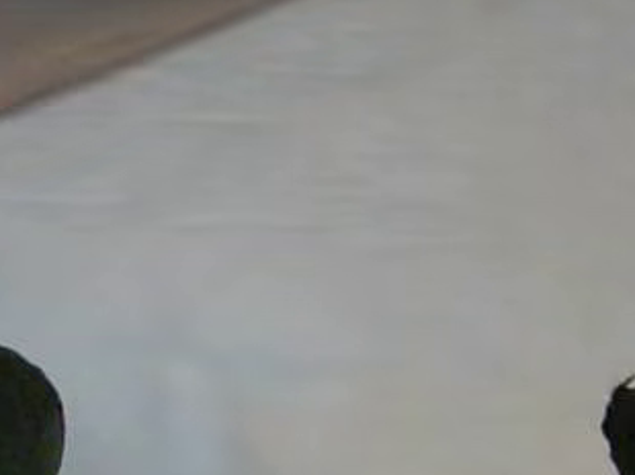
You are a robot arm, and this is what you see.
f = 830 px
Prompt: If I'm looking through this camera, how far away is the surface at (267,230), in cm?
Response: 47.9 cm

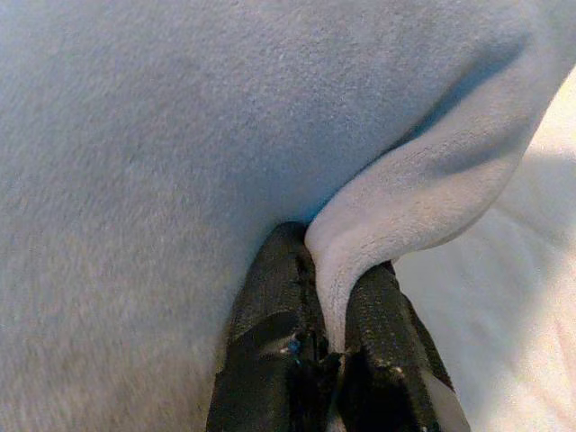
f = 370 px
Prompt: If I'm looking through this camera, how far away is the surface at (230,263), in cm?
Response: 8.0 cm

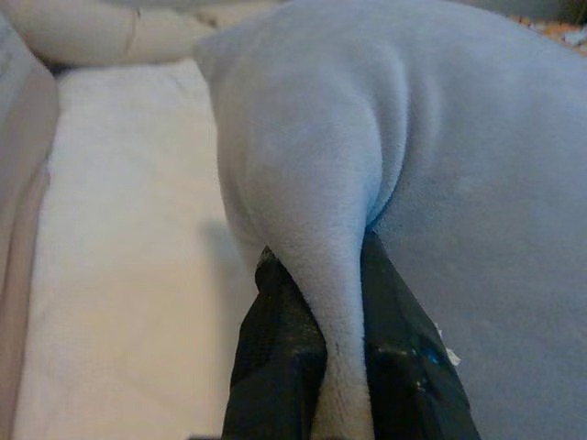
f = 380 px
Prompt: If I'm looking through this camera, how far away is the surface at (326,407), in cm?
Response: 6.0 cm

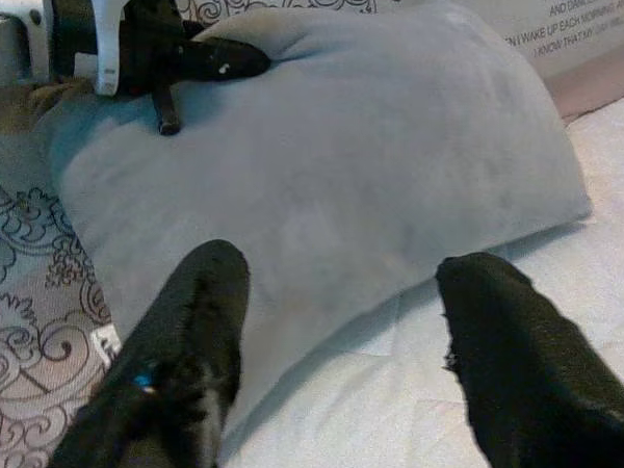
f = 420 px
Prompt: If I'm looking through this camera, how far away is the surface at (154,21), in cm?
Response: 26.1 cm

